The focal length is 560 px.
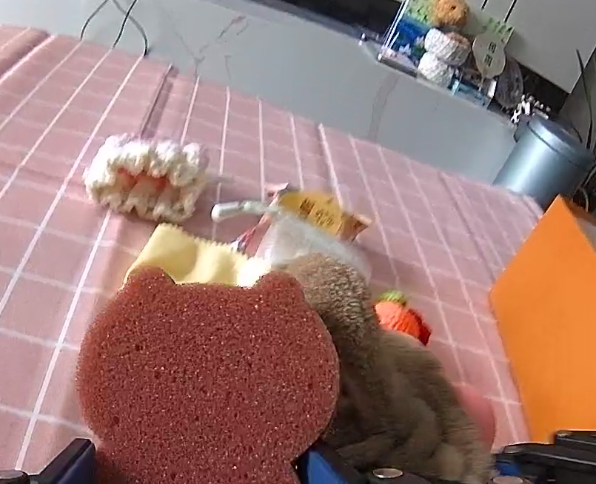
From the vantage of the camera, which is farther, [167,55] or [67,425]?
[167,55]

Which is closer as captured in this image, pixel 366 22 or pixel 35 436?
pixel 35 436

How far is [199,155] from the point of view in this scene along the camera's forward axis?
0.386 m

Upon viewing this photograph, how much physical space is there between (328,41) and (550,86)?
90.3 cm

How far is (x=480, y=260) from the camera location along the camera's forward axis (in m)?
0.535

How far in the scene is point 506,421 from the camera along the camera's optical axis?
0.358 meters

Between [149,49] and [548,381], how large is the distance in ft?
4.638

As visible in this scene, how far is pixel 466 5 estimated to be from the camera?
5.298 feet

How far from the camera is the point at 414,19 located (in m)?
1.689

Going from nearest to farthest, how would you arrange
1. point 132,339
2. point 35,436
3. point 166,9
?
point 132,339 → point 35,436 → point 166,9

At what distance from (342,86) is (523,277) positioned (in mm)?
1245

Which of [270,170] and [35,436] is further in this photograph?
[270,170]

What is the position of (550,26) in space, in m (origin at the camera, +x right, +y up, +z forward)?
(0.918, 0.784, 1.722)

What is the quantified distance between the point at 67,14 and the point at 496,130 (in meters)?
1.335

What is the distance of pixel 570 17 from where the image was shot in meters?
1.696

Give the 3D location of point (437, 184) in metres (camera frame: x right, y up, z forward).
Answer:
(0.168, 0.071, 0.651)

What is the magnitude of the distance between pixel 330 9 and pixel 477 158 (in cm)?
66.9

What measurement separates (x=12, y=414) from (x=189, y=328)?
5.79 inches

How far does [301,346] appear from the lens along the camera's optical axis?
130 millimetres

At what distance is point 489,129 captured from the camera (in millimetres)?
1688

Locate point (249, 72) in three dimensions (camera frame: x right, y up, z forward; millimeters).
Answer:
(-125, 491, 1545)

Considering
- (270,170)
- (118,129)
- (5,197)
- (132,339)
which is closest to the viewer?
(132,339)

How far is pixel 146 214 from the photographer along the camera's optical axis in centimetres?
36.8
